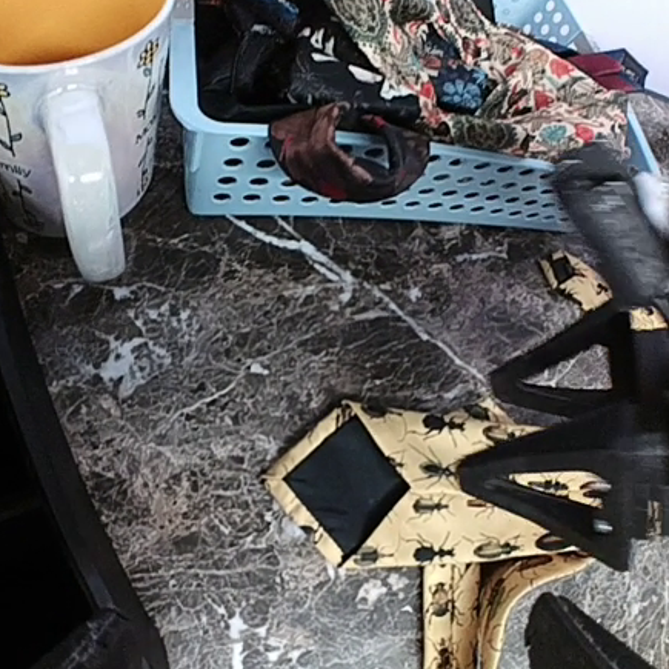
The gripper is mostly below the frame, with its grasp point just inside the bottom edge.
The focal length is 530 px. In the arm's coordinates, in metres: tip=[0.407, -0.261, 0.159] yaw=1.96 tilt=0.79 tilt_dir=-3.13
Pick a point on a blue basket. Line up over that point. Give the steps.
Blue basket: pixel (460, 180)
Going straight down, the gripper lands at: (222, 570)
Gap right in the image ≈ 0.103 m
Gap up in the image ≈ 0.185 m
Image right, in the arm's axes = (cos(yaw), sin(yaw)) = (cos(1.96), sin(1.96)) = (-0.379, 0.925)
Image up, in the arm's axes = (-sin(yaw), cos(yaw)) = (-0.925, -0.379)
Move = gap right × image right + gap up × image up = 0.103 × (-0.379, 0.925) + 0.185 × (-0.925, -0.379) = (-0.210, 0.025) m
Goal = tip + move = (0.407, -0.261) + (-0.210, 0.025) = (0.197, -0.236) m
Length of the move = √((-0.210)² + 0.025²) = 0.211 m
Already lined up (within 0.02 m)? 0.211 ≥ 0.02, so no
